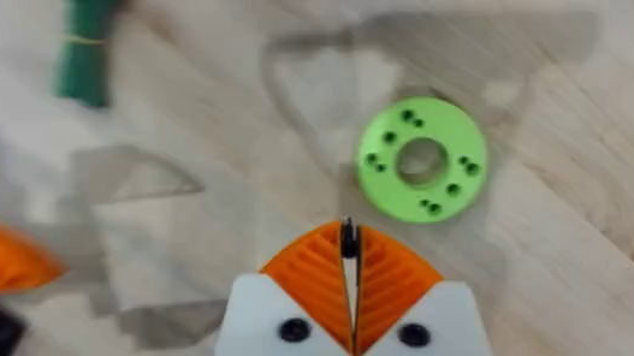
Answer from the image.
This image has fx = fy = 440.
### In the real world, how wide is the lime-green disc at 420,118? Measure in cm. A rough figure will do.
9 cm.

